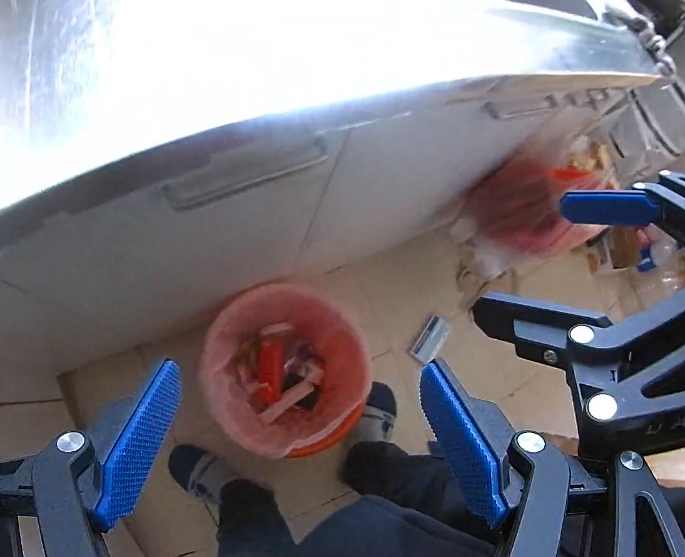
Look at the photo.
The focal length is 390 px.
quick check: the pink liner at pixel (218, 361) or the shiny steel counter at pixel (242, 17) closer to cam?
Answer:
shiny steel counter
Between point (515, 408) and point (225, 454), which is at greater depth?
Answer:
point (515, 408)
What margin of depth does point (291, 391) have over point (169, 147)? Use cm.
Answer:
65.4
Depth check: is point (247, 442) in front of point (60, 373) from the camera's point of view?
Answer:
yes
